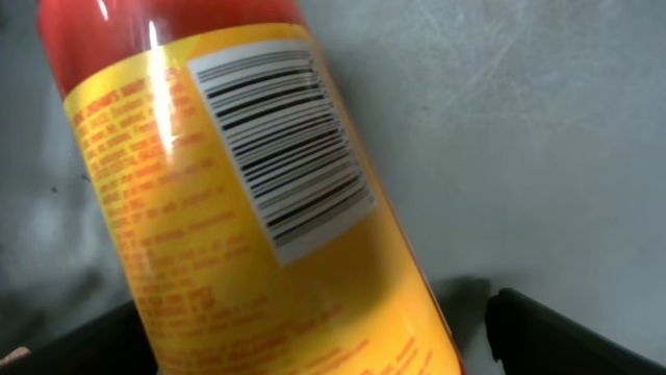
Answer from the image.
Which one is farther, camera-wise: the spot at pixel (155, 306) or the spot at pixel (629, 263)? Answer in a sentence.

Between the spot at pixel (155, 306) and the spot at pixel (629, 263), the greater distance from the camera belongs to the spot at pixel (629, 263).

camera to the spot at pixel (555, 319) distance pls
Measure in cm. Tell me briefly.

The depth of the spot at pixel (555, 319) is 7.4 cm.

What's the depth to the spot at pixel (536, 270)? Measure in cm. Answer in a sentence.

The estimated depth of the spot at pixel (536, 270) from the camera is 10.2 cm.

Give the depth of the spot at pixel (181, 183) relative to the camera. Measure in cm. Answer in a sentence.

The spot at pixel (181, 183) is at a depth of 5.9 cm.

What's the distance to the spot at pixel (233, 179) from the camera position? Measure in cm. Tell me briefly.

The depth of the spot at pixel (233, 179) is 6.0 cm.

Give me the direct distance from the spot at pixel (233, 179) to the spot at pixel (155, 306). Measure in cm. Answer in a sentence.

The Euclidean distance from the spot at pixel (233, 179) to the spot at pixel (155, 306) measures 3.0 cm.

